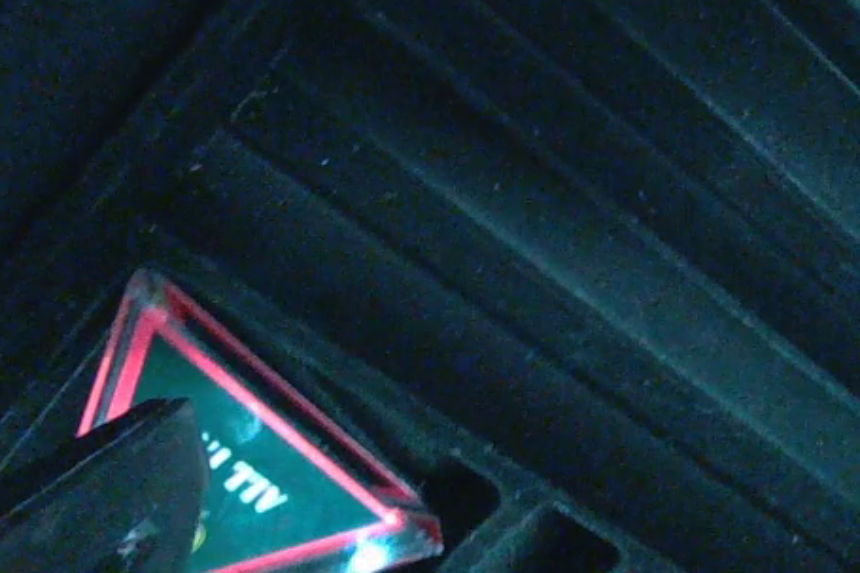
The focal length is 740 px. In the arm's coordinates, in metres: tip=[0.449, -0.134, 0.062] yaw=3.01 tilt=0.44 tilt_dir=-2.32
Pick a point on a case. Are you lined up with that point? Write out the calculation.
Case: at (564, 214)
Where the gripper would land: (484, 354)
Gap right in the image ≈ 0.015 m
Gap up in the image ≈ 0.025 m
Image right, in the arm's axes = (cos(yaw), sin(yaw)) = (cos(3.01), sin(3.01)) = (-0.991, 0.131)
Image up, in the arm's axes = (-sin(yaw), cos(yaw)) = (-0.131, -0.991)
Move = gap right * image right + gap up * image up = 0.015 * (-0.991, 0.131) + 0.025 * (-0.131, -0.991) = (-0.018, -0.023) m
Goal = tip + move = (0.449, -0.134) + (-0.018, -0.023) = (0.431, -0.157) m
Length of the move = sqrt((-0.018)^2 + (-0.023)^2) = 0.029 m
Lined up (within 0.02 m)? 0.029 >= 0.02, so no
